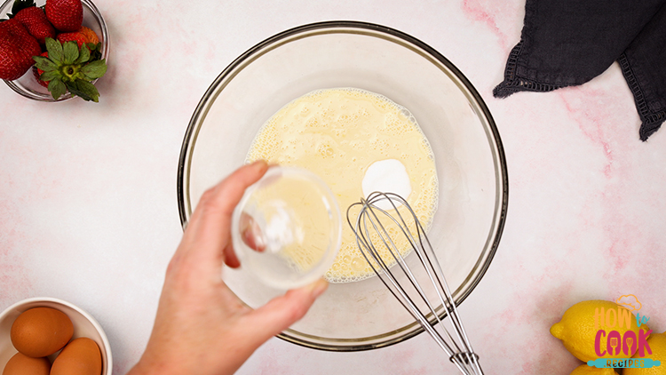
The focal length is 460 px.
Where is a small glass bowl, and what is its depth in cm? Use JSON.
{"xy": [287, 227], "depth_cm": 33.0}
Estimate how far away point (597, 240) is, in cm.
42.2
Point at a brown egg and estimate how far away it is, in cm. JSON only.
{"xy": [41, 331], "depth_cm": 37.0}
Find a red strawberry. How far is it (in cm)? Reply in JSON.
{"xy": [79, 36], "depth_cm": 38.6}
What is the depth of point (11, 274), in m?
0.424
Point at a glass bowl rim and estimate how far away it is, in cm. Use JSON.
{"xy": [434, 55], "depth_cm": 34.2}
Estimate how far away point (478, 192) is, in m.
0.369
